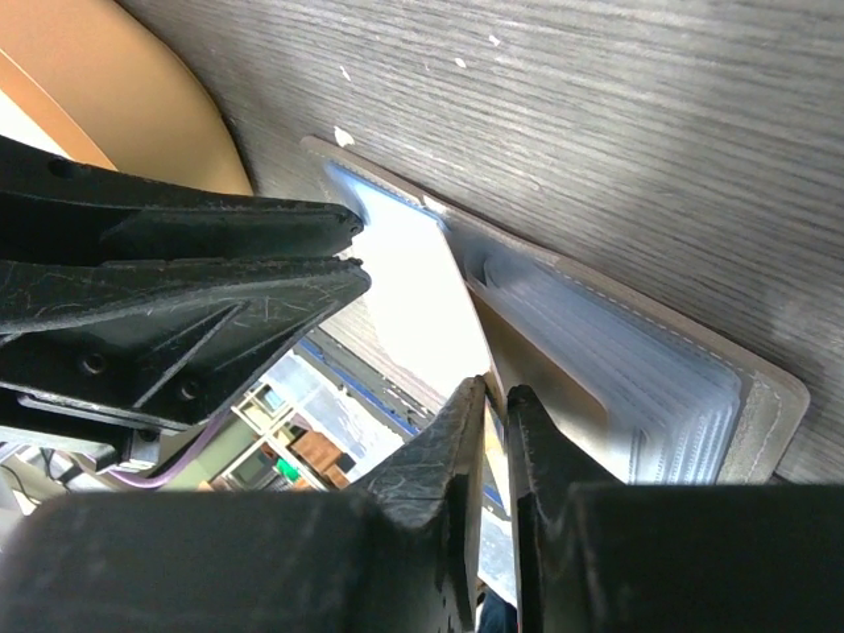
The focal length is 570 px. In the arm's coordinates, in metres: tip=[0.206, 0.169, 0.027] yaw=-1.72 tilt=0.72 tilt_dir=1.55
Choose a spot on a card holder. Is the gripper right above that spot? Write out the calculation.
Card holder: at (654, 376)
Going straight down, the gripper lands at: (537, 351)
Offset right in the image ~ 0.032 m
Offset up in the image ~ 0.021 m (measured in the arm's xy plane; from this camera angle, the point appears below the landing spot)
Image right, in the arm's axes = (cos(yaw), sin(yaw)) = (cos(-1.72), sin(-1.72)) = (-0.149, -0.989)
Image up, in the arm's axes = (-sin(yaw), cos(yaw)) = (0.989, -0.149)
Move = offset right * image right + offset up * image up = 0.032 * (-0.149, -0.989) + 0.021 * (0.989, -0.149) = (0.016, -0.035) m
New position = tip + move = (0.206, 0.169) + (0.016, -0.035) = (0.222, 0.134) m
Length of the move = sqrt(0.016**2 + (-0.035)**2) = 0.038 m
Lined up (within 0.02 m)? 0.038 >= 0.02, so no
